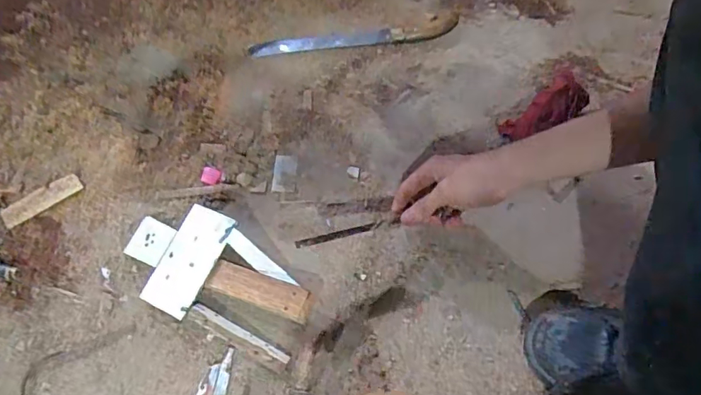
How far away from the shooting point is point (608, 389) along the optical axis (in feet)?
1.545

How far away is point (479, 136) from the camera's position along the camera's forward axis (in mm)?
656

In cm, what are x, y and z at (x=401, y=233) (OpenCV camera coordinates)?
(6.2, 4.3, 59.5)

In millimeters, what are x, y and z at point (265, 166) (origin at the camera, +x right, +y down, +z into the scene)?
(-113, -40, 654)

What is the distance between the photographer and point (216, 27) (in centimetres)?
74.8

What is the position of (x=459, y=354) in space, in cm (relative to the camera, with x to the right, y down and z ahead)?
(11.9, 17.0, 53.6)

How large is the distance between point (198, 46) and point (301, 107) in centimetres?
18.8

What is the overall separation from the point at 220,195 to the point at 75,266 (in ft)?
0.612

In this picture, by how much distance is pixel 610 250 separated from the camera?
588 mm

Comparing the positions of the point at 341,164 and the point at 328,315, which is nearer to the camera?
the point at 328,315

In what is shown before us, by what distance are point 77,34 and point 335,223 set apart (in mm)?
514

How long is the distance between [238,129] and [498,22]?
0.437 meters

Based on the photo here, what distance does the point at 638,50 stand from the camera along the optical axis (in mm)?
742

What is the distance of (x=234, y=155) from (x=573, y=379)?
47.2 cm

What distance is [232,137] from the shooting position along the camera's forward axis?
0.664 meters

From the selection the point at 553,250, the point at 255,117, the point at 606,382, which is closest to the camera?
the point at 606,382

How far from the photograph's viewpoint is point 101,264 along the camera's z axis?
585 millimetres

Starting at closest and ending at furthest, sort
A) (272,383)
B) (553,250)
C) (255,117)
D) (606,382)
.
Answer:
(606,382), (272,383), (553,250), (255,117)

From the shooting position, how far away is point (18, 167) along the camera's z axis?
0.649 metres

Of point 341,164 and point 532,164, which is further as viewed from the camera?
point 341,164

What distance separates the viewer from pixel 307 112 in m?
0.689

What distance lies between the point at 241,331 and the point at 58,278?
0.230 meters
